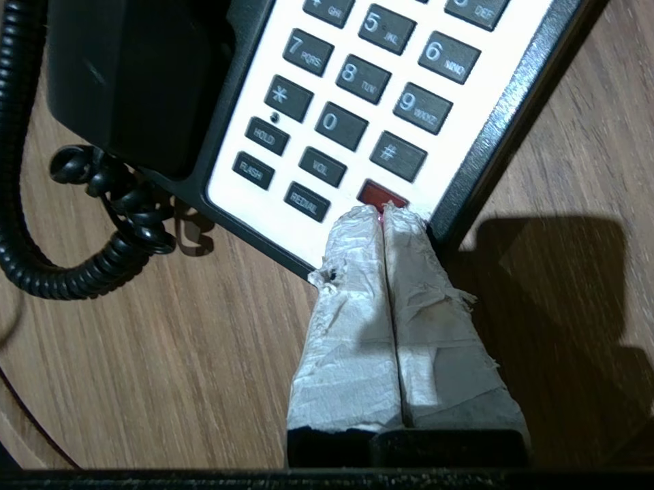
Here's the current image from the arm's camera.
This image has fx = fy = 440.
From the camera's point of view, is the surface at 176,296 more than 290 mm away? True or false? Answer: False.
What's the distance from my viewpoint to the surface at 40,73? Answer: The surface at 40,73 sits about 228 mm away.
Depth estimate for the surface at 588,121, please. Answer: The depth is 145 mm.
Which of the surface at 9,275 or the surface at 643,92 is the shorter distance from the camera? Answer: The surface at 643,92 is the nearer one.
